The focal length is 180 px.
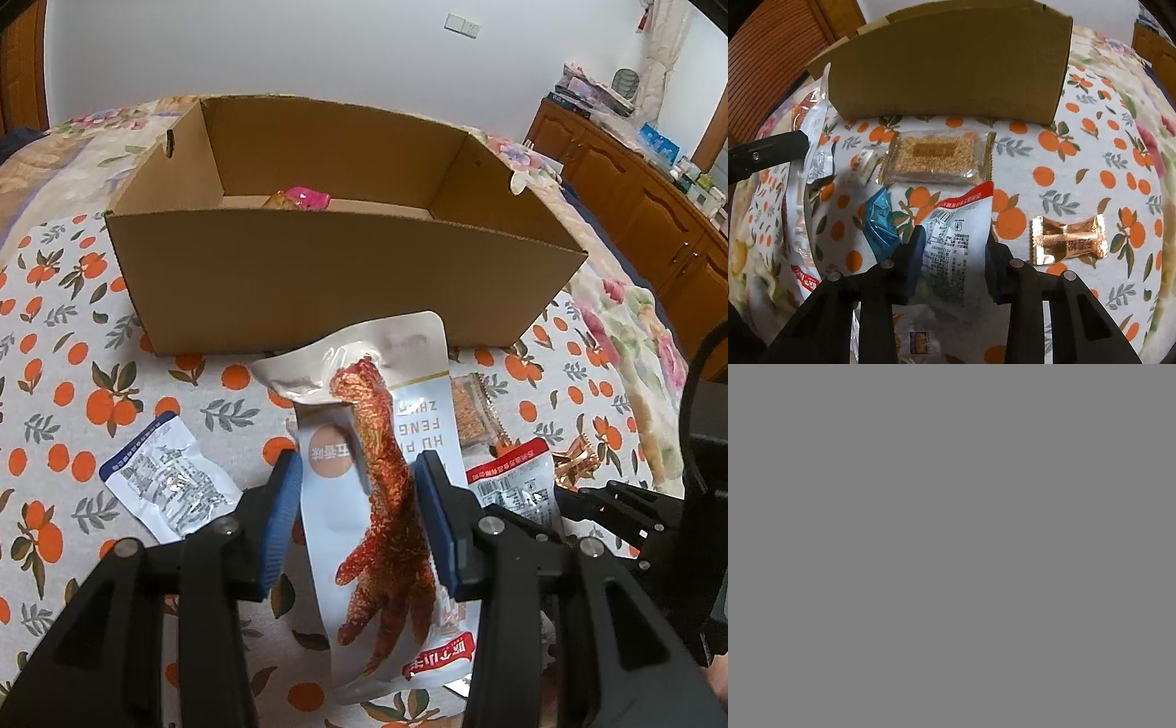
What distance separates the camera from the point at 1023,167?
0.157 metres

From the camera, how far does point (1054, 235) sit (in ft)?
0.371

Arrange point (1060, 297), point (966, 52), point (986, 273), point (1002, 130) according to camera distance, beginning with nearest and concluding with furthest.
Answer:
1. point (1060, 297)
2. point (986, 273)
3. point (966, 52)
4. point (1002, 130)

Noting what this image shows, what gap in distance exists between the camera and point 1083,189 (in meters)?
0.134

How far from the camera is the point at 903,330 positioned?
0.332 ft

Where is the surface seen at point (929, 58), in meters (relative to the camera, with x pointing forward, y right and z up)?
(0.136, -0.020, 0.112)

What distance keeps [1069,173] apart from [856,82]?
0.833 ft

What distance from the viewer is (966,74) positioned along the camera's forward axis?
5.77 inches

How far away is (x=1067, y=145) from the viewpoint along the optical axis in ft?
0.524

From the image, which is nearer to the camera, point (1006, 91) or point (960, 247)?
point (960, 247)

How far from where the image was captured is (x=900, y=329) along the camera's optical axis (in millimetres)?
101

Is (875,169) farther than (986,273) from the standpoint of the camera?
Yes

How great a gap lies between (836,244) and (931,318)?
11.8cm

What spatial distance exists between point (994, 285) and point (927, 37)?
0.179 metres

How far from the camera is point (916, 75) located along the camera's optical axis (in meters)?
0.158

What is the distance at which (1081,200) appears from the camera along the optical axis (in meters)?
0.130

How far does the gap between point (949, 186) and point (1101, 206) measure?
0.473ft

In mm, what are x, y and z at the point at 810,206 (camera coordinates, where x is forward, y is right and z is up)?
(180, -182, -31)

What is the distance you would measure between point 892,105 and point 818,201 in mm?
153

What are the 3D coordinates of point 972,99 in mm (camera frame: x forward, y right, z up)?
(173, 21, 86)

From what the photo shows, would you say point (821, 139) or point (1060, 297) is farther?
point (821, 139)

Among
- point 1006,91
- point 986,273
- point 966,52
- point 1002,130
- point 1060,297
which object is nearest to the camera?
point 1060,297

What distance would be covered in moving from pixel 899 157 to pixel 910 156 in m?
0.011
